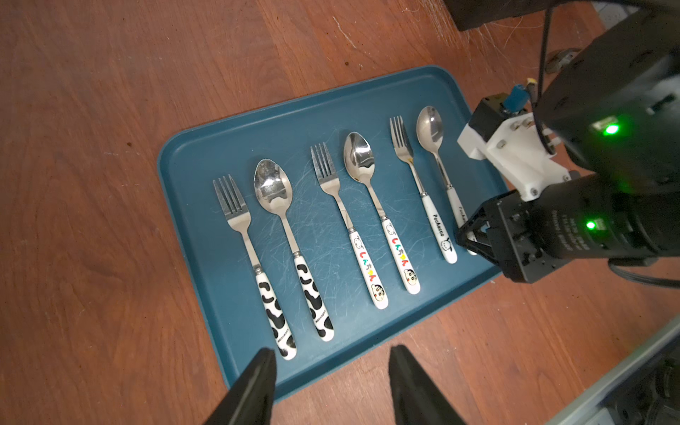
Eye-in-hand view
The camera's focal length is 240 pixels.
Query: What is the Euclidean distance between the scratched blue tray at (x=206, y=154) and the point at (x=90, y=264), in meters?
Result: 0.140 meters.
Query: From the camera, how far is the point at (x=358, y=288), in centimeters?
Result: 25.7 centimeters.
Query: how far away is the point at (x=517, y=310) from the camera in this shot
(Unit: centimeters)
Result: 29.2 centimeters.
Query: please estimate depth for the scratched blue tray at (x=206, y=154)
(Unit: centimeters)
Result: 25.5 centimeters.
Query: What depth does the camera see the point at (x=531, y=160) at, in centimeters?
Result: 20.2 centimeters.
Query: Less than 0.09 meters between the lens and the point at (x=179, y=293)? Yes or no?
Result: No.
